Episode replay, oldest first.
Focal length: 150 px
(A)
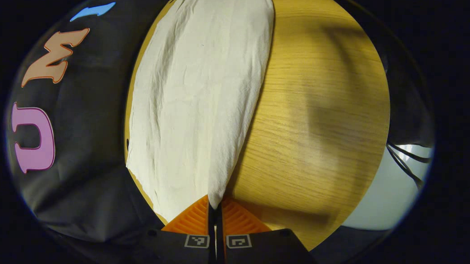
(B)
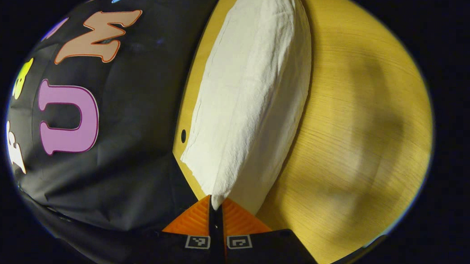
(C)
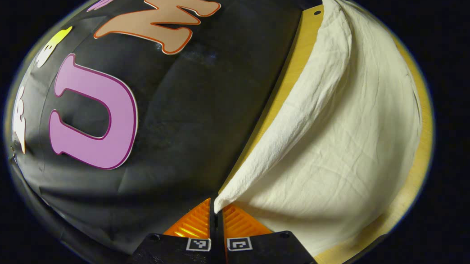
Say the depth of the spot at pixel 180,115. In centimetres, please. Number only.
34.5
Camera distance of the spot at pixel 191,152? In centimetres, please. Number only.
40.0
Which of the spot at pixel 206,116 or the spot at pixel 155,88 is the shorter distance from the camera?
spot at pixel 155,88
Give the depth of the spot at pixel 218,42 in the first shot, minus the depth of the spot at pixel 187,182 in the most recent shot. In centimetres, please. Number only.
-28.2
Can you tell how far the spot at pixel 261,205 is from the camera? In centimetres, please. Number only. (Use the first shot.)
11.0
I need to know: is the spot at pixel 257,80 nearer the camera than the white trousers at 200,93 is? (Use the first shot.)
yes
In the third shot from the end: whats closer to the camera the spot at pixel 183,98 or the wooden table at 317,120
wooden table at 317,120
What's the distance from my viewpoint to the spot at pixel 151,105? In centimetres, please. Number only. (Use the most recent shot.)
28.9
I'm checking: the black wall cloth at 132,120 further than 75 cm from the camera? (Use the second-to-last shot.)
no
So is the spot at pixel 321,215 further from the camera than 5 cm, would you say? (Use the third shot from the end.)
yes
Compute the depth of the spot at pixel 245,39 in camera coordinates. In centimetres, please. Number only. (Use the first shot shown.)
11.1
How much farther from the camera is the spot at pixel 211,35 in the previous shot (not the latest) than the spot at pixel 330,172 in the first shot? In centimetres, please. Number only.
39.5
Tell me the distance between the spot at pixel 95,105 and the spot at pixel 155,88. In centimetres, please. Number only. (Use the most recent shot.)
15.8
